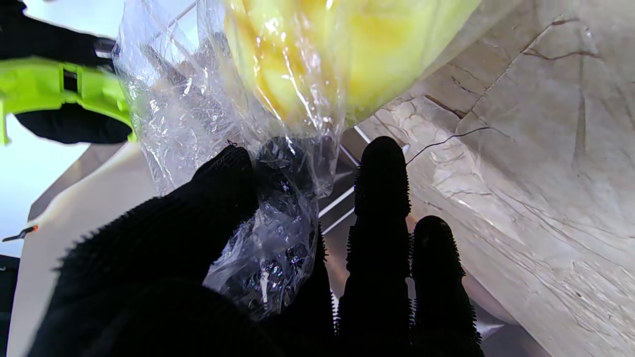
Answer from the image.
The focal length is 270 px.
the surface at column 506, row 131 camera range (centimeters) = 15.4
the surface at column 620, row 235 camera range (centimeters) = 13.5
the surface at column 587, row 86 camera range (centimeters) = 10.2
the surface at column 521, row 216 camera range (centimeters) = 19.7
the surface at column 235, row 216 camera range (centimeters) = 8.6
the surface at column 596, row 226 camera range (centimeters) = 14.4
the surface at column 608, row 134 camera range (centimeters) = 10.7
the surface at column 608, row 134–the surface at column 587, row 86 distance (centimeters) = 2.3
